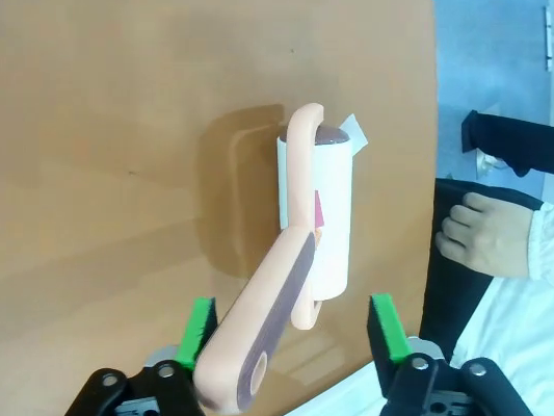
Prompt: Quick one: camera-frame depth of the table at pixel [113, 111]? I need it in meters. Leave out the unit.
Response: 0.174

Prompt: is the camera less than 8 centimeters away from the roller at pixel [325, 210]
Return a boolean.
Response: false

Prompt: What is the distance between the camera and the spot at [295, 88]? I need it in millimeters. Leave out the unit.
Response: 226

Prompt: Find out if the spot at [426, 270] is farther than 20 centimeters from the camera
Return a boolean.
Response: true

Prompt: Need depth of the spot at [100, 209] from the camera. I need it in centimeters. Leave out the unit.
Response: 18.6

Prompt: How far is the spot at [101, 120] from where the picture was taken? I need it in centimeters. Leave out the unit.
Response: 17.2

